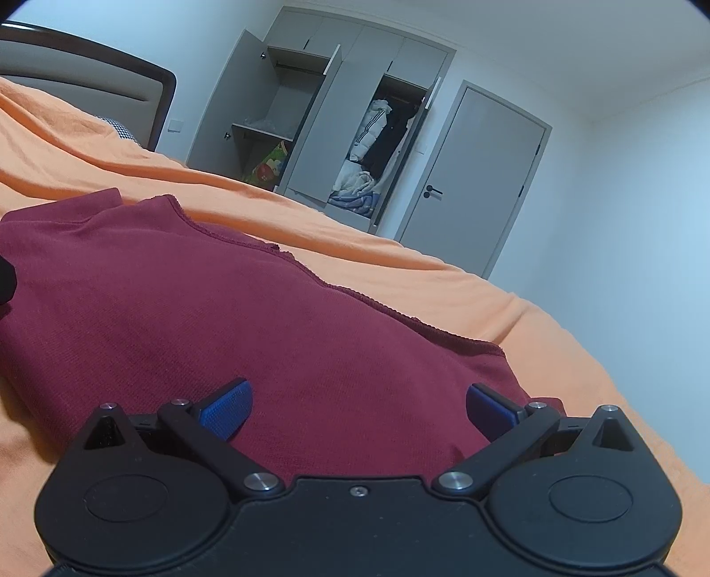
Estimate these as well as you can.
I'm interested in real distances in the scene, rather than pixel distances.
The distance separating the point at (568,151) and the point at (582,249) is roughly 1.09 m.
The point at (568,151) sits 2.35 m from the camera.
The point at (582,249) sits 2.00 m from the camera.
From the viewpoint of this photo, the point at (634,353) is 1.23 m away.
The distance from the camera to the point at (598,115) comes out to 2.08 m.
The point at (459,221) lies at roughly 2.72 m from the camera.
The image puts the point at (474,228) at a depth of 2.72 m.
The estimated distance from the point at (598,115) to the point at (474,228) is 1.72 m.
